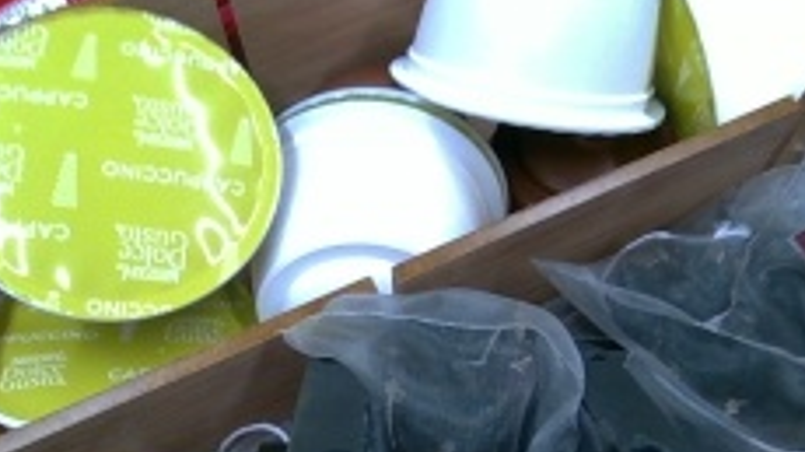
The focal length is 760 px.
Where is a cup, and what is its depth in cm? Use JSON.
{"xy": [530, 54], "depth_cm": 12.7}
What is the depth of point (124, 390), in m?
0.097
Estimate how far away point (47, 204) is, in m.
0.116
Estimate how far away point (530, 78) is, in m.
0.127
